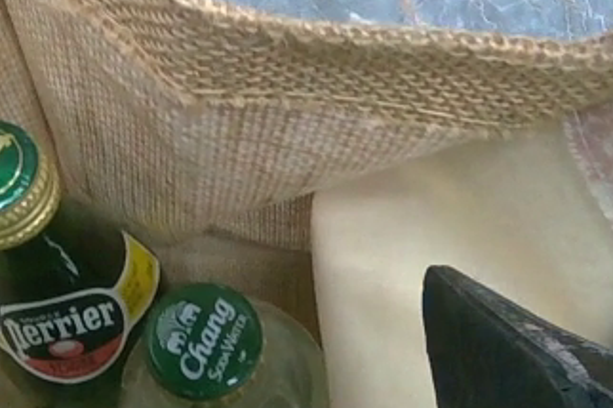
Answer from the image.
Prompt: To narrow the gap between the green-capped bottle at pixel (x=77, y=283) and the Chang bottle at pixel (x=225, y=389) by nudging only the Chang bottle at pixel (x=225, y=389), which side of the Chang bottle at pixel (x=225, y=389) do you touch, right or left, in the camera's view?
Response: Right.

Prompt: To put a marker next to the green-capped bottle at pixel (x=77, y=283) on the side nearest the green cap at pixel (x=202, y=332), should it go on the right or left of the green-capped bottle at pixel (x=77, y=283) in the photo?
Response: Right.

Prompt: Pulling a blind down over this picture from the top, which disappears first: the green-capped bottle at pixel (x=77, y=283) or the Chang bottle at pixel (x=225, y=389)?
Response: The green-capped bottle.

